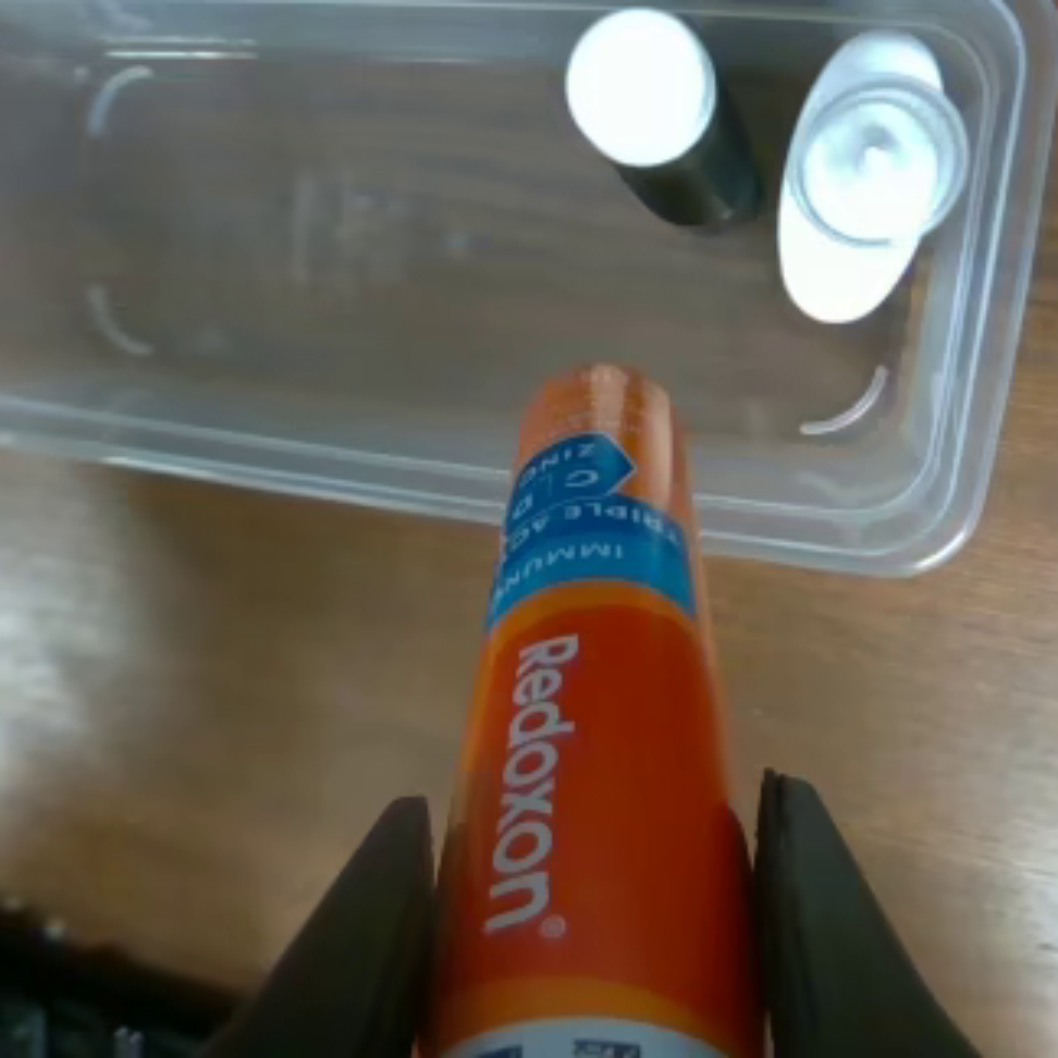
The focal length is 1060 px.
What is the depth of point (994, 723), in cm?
34.0
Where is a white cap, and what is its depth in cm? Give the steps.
Location: (644, 83)
Edge pixels: (587, 32), (698, 143)
Size in the image = sqrt((698 - 587)^2 + (143 - 32)^2) = 157 px
Actual size ≈ 3.3 cm
Depth = focal length * actual size / size in the image = 1060 * 3.3 / 157 = 22.3 cm
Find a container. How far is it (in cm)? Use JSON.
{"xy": [230, 230], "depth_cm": 37.9}
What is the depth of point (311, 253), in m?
0.372
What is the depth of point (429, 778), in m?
0.399
